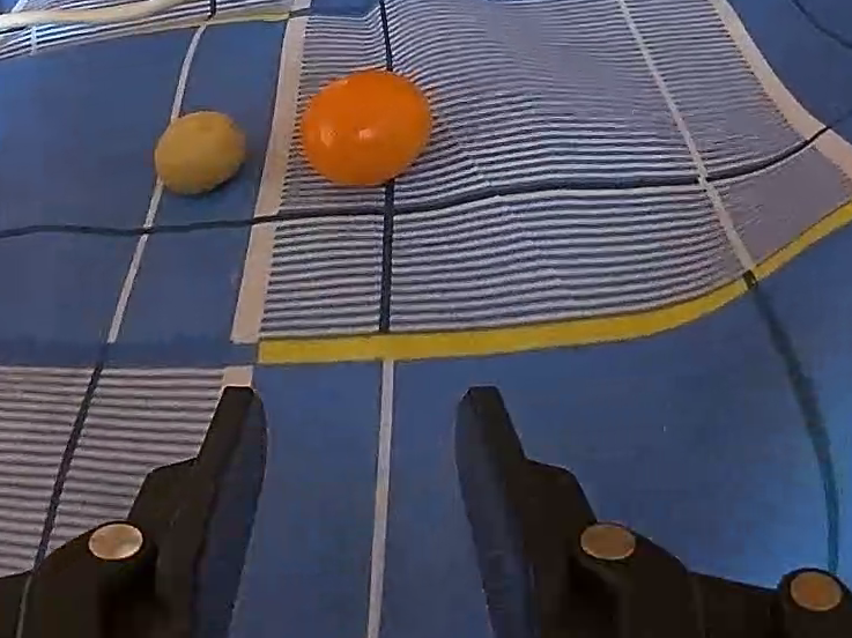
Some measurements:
Q1. Which direction, left or right as seen by the camera, moves the tan round fruit at (x=204, y=147) horizontally farther from the small orange fruit at (x=364, y=126)?
(A) left (B) right
A1. (A)

Q2. If a hook dragged the tan round fruit at (x=204, y=147) horizontally until it lined up with the picture's centre, would it move left or right?
(A) right (B) left
A2. (A)

